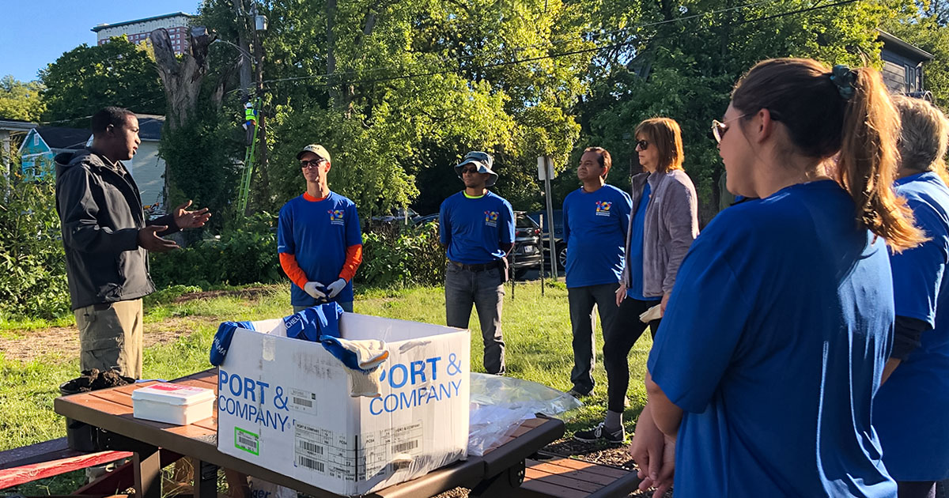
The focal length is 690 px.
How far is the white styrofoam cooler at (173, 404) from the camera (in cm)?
263.9
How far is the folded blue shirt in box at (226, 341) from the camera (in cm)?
218.0
